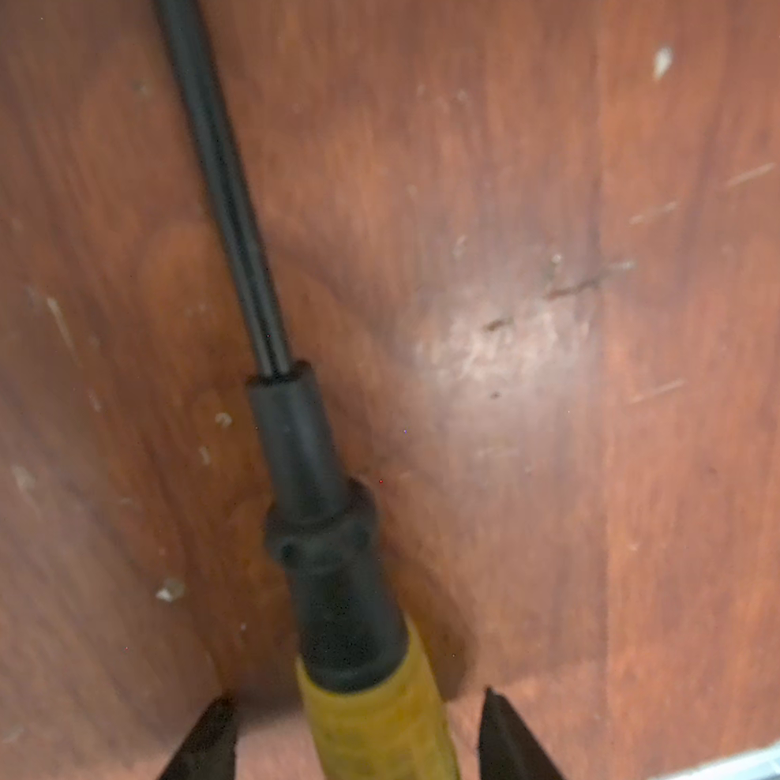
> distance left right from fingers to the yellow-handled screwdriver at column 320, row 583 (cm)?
0.6 centimetres left
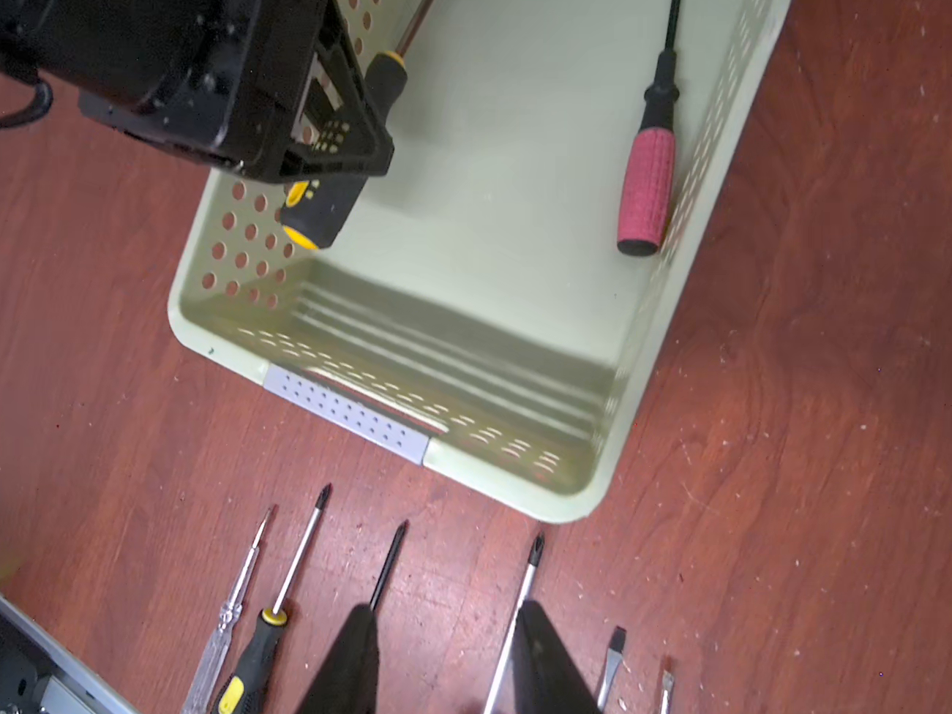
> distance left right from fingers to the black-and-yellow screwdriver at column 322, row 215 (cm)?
6.7 centimetres left
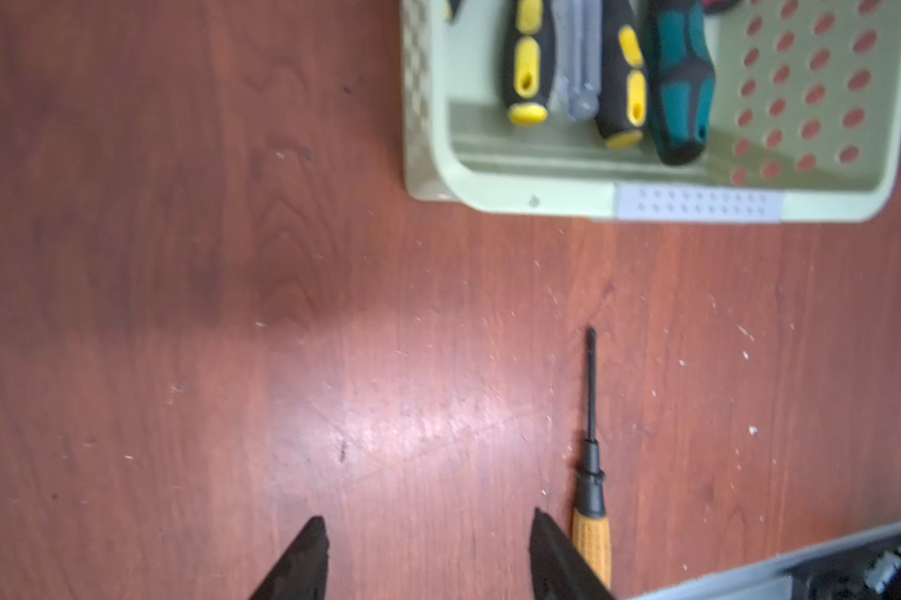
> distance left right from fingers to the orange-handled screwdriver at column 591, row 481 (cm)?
9.4 centimetres right
